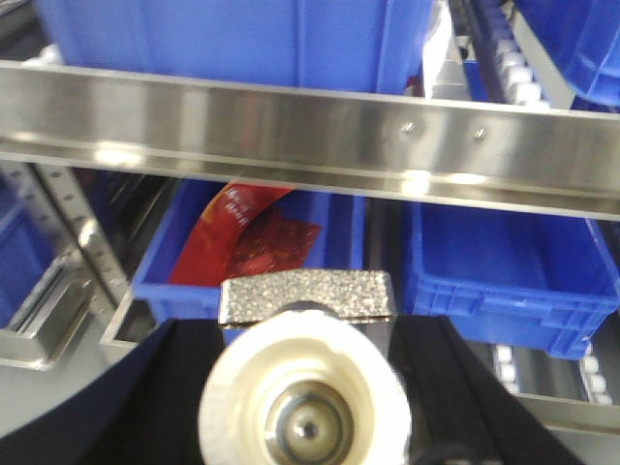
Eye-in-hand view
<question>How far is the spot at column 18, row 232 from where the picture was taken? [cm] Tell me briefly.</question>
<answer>92 cm from the camera.</answer>
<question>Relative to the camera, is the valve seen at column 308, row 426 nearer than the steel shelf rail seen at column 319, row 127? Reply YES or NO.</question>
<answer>YES</answer>
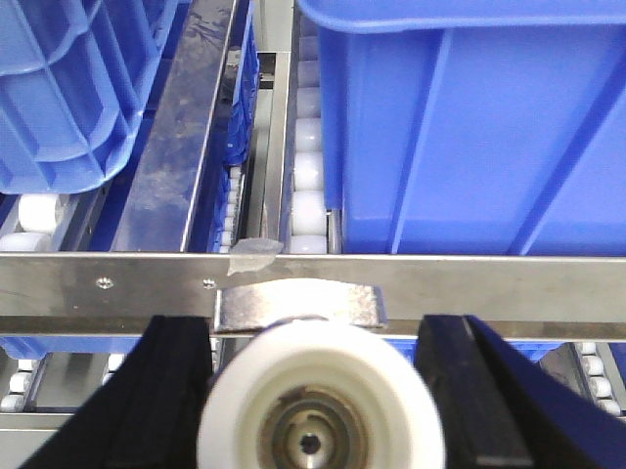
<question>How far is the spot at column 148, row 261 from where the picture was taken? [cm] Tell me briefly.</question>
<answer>25 cm from the camera.</answer>
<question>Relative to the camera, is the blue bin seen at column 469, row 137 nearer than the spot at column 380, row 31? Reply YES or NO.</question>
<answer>NO</answer>
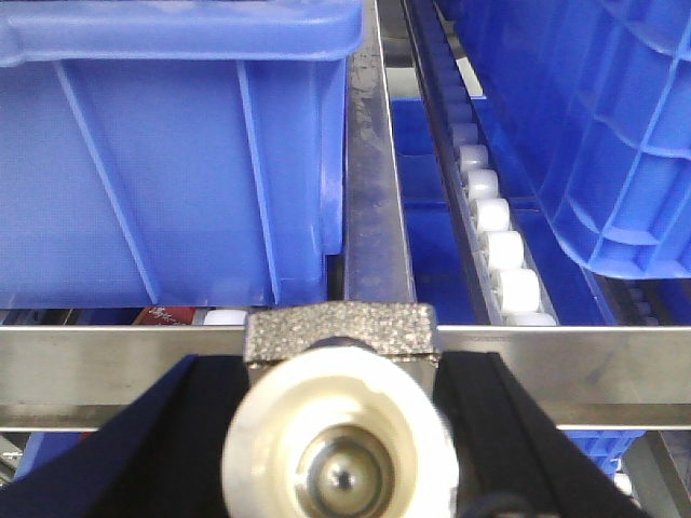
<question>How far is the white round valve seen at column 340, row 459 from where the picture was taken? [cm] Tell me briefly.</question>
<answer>8 cm from the camera.</answer>
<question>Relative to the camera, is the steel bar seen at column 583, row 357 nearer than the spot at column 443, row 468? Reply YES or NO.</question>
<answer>NO</answer>
